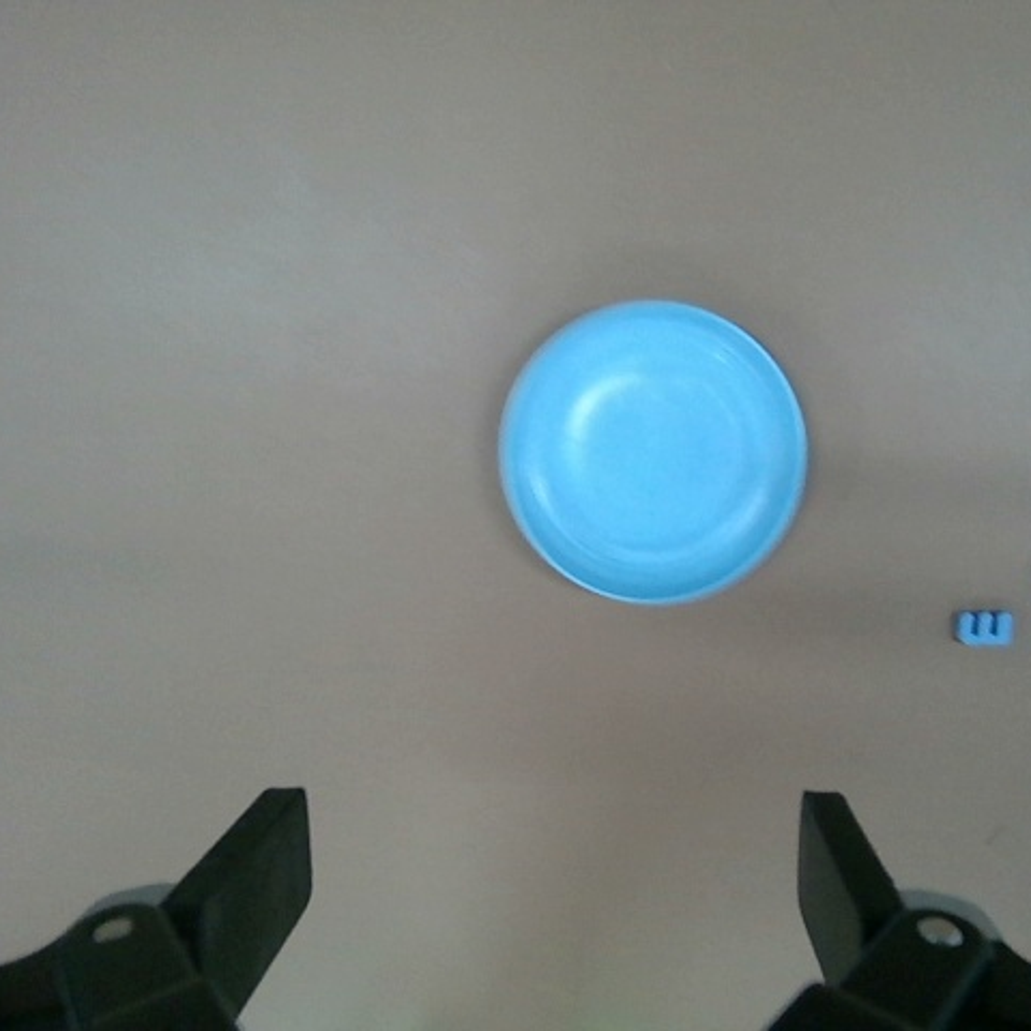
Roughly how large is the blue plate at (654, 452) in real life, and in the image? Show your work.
True span ≈ 20.2 cm
Opposite edges: (501, 452), (806, 452)
Apparent span = 806 - 501 = 305 px
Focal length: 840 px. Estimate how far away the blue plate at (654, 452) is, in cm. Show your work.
Distance = focal length × true span / apparent span = 840 × 20.2 / 305 = 55.6 cm
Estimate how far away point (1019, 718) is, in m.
0.618
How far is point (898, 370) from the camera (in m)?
0.569
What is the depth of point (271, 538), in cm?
58.6
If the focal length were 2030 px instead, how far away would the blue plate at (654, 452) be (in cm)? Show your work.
Distance = focal length × true span / apparent span = 2030 × 20.2 / 305 = 134.4 cm
